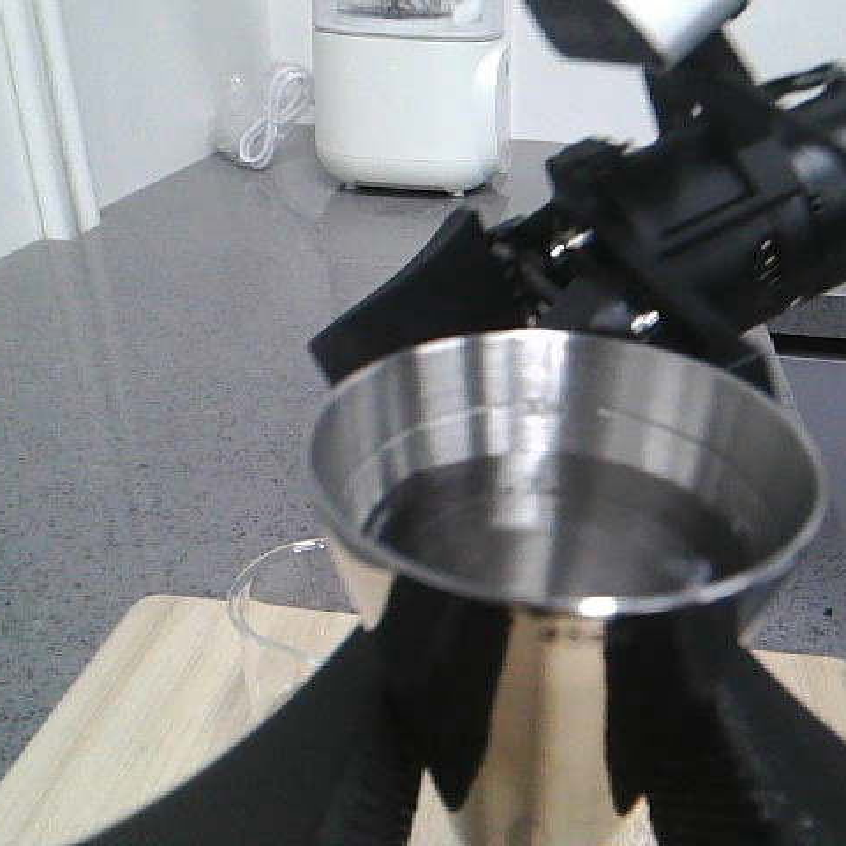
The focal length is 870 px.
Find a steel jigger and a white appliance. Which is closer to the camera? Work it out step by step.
Steel jigger: at (566, 476), depth ≈ 11.2 cm
White appliance: at (409, 99), depth ≈ 84.4 cm
Compare the depths: 11.2 < 84.4
Closer: steel jigger
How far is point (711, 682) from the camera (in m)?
0.08
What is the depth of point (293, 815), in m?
0.06
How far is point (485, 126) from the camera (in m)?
0.87
